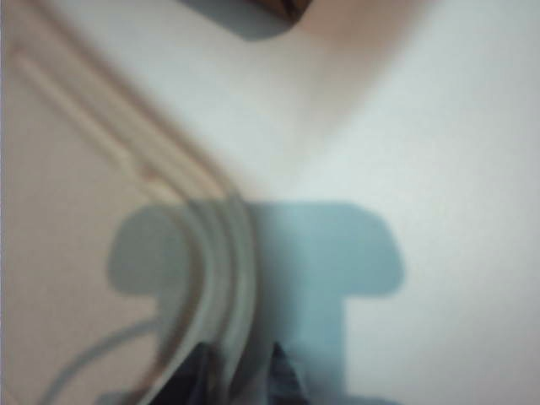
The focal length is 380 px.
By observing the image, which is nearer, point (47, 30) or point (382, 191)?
point (382, 191)

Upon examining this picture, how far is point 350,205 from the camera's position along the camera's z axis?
11.0cm

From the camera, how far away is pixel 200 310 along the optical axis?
0.118m

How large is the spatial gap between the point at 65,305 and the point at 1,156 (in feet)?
0.192

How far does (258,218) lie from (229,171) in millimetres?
17

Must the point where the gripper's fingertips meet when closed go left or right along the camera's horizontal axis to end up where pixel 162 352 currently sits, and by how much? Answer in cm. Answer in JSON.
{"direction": "left", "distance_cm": 2.7}

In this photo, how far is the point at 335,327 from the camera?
0.355 feet

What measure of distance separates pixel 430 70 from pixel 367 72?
0.056ft

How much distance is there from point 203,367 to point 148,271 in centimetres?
4.5

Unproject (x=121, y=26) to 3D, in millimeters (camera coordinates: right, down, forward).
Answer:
(-52, -59, 129)

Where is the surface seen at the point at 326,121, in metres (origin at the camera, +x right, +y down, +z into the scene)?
(0.014, -0.024, 0.113)

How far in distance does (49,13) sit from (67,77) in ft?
0.081

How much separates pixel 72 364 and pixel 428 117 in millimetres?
132

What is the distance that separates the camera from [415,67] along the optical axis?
0.353 ft

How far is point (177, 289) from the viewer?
120 mm

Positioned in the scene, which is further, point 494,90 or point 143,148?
point 143,148

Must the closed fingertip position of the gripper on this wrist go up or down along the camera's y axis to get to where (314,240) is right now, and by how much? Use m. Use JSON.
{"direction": "up", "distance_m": 0.027}

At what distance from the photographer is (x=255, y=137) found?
0.117 metres

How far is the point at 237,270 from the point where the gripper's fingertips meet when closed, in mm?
28

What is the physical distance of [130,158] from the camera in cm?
12.6

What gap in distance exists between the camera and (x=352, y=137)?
111mm

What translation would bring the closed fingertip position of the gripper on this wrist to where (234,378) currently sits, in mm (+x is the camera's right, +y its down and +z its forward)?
(-3, 14, 19)

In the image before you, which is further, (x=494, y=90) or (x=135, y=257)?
(x=135, y=257)

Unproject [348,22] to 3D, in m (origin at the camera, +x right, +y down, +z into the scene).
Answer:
(0.021, -0.053, 0.113)

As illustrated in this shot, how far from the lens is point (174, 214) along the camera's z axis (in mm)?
121
